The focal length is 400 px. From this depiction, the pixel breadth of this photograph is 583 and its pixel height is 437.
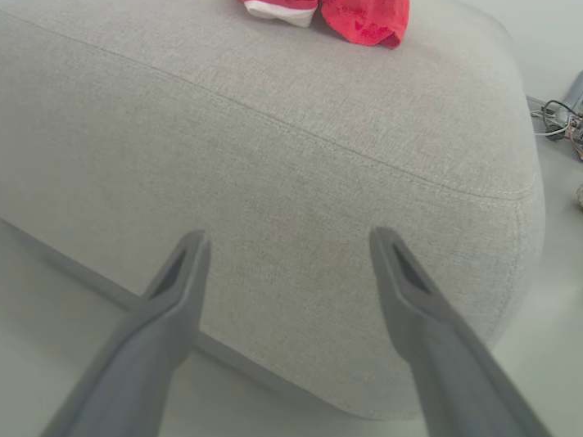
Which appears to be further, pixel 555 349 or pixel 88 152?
pixel 555 349

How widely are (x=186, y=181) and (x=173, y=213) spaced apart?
0.109 ft

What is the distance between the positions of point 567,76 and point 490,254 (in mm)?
1485

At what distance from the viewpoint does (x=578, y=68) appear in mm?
1336

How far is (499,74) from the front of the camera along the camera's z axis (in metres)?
0.40

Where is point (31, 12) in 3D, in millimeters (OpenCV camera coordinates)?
(-226, -179, 338)

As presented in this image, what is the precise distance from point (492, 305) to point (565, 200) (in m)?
0.94

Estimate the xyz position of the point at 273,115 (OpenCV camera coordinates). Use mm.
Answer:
(-12, -73, 281)

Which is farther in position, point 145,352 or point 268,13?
point 268,13

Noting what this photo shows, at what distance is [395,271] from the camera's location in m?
0.09

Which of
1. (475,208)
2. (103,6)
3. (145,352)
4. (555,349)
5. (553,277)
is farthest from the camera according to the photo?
(553,277)

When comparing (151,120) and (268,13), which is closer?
(151,120)

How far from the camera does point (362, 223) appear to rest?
267mm

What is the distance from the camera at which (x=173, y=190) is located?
309mm

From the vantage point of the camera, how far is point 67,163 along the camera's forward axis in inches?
13.53

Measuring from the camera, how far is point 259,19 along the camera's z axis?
0.35 meters

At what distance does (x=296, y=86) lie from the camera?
293mm

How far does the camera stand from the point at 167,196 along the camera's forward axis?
1.032 ft

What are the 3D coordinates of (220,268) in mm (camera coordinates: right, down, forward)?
(-56, 40, 325)

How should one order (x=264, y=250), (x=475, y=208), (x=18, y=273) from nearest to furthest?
1. (x=475, y=208)
2. (x=264, y=250)
3. (x=18, y=273)

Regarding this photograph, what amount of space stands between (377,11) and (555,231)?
76.9 centimetres

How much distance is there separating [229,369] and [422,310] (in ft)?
1.46

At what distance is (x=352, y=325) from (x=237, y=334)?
0.11 metres
